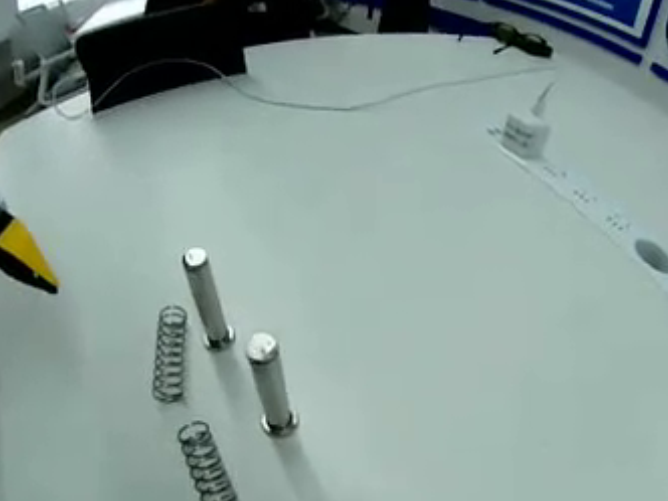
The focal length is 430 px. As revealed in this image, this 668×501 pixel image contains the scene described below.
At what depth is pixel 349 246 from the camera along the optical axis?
0.899 feet

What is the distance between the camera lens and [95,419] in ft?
0.589

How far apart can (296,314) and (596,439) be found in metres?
0.173

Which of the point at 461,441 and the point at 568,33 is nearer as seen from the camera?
the point at 461,441

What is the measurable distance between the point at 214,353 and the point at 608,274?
269mm

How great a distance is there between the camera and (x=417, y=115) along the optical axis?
1.471 feet

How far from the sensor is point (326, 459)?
167 mm

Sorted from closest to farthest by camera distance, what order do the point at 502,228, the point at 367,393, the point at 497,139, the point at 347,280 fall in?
the point at 367,393 < the point at 347,280 < the point at 502,228 < the point at 497,139

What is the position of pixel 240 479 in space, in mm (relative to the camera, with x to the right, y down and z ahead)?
(-43, 95, 159)

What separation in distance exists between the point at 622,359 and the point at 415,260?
0.145m

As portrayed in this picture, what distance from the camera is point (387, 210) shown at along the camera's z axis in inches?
12.05

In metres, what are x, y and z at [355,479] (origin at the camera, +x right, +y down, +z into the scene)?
(0.007, 0.096, 0.159)

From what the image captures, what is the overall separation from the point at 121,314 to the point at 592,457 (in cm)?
27.2

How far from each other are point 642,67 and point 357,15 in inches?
109.35

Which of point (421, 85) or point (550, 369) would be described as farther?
point (421, 85)

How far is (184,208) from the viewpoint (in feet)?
1.023

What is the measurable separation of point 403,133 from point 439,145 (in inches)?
1.53

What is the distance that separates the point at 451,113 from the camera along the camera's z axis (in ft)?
1.507

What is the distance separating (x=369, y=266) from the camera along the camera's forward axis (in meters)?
0.259

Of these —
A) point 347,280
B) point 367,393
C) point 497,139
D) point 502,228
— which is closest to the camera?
point 367,393

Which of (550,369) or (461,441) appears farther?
(550,369)

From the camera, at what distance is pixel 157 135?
423mm

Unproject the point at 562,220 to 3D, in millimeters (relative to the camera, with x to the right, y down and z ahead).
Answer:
(182, -32, 309)
